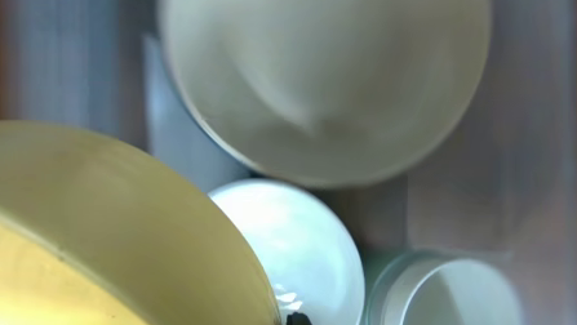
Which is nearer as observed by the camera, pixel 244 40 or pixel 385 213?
pixel 244 40

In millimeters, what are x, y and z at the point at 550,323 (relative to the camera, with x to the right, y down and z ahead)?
(245, 150, 382)

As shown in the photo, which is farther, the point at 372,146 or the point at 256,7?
the point at 256,7

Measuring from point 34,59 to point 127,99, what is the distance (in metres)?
0.066

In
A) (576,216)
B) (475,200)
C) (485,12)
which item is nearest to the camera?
(485,12)

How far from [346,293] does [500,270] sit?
0.202 metres

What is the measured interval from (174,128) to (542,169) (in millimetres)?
331

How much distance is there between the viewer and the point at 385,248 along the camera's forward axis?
0.345 m

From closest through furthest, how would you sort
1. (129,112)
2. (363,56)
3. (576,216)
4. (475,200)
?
(129,112) → (363,56) → (475,200) → (576,216)

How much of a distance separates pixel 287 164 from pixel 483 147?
7.96 inches

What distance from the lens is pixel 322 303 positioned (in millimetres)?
246

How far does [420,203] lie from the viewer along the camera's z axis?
1.168 ft

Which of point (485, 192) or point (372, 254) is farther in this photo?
point (485, 192)

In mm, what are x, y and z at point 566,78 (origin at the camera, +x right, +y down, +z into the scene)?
(263, -80, 402)

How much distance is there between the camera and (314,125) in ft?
1.061

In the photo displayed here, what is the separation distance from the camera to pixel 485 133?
376 millimetres

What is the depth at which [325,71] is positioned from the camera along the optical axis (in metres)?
0.332

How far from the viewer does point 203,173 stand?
312 mm

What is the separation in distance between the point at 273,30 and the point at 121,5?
0.110 m

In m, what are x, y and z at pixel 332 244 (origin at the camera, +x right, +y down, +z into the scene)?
(0.026, 0.049, 0.249)

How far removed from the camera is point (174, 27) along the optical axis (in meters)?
0.270

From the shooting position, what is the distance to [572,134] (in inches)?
15.74

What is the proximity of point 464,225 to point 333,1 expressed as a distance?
21.7 centimetres
